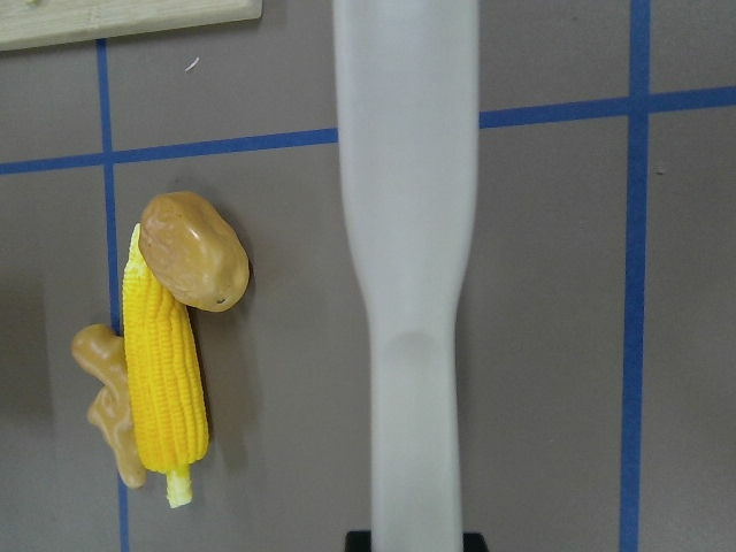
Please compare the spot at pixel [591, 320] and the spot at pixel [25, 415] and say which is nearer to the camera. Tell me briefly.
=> The spot at pixel [591, 320] is nearer.
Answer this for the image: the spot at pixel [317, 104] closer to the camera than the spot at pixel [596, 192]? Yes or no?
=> No
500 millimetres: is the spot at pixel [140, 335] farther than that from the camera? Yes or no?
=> No
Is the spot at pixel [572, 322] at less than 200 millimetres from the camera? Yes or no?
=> No
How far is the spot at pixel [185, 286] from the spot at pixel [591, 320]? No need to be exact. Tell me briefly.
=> That's roughly 258 millimetres.
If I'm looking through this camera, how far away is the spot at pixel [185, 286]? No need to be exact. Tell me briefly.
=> Approximately 357 millimetres.
